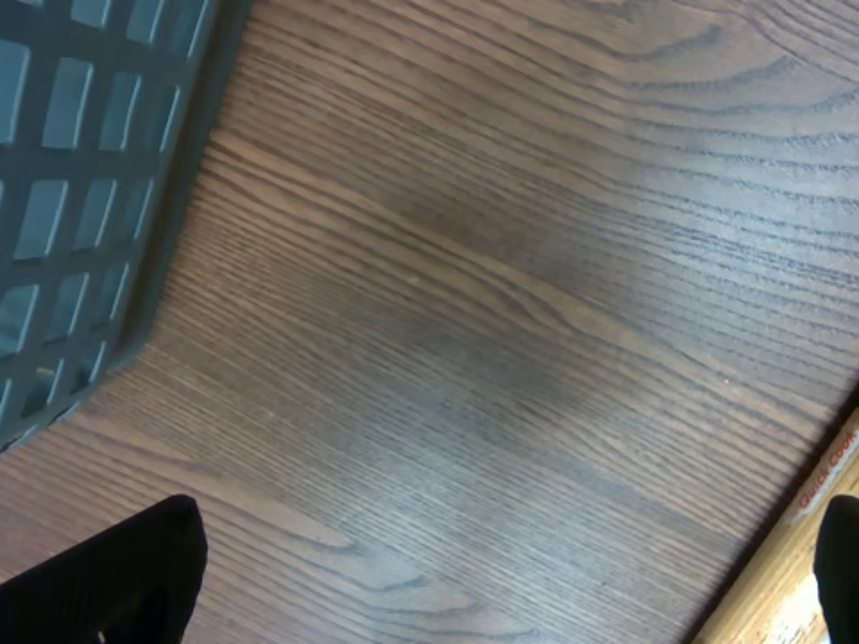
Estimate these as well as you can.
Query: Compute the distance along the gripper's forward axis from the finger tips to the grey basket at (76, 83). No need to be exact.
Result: 4 inches
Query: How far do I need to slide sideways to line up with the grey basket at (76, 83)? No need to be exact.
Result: 5 inches left
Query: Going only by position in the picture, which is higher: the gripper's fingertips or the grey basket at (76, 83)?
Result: the grey basket at (76, 83)
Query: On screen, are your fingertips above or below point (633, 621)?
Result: above
